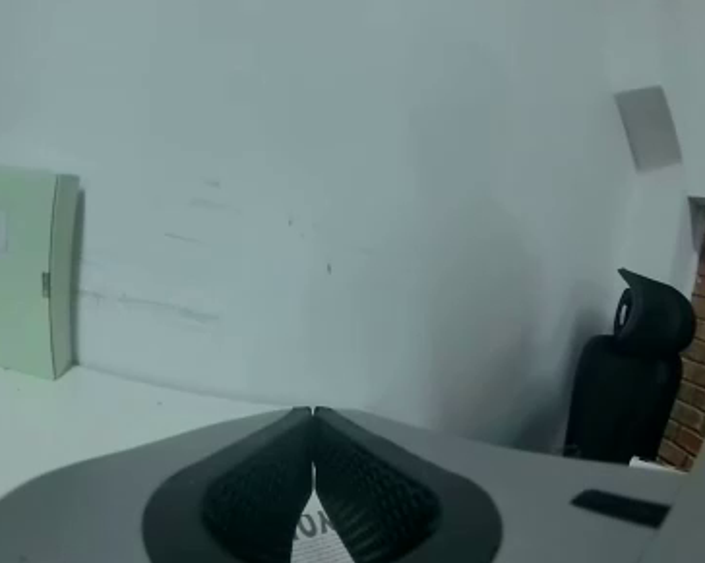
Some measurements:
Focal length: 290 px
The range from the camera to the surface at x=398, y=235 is 478 millimeters.
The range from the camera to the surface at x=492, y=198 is 522 millimeters.
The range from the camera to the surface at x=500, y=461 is 72 millimeters.
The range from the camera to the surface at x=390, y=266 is 486 millimeters.
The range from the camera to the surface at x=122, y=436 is 290 millimeters.
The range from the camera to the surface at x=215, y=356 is 434 millimeters.
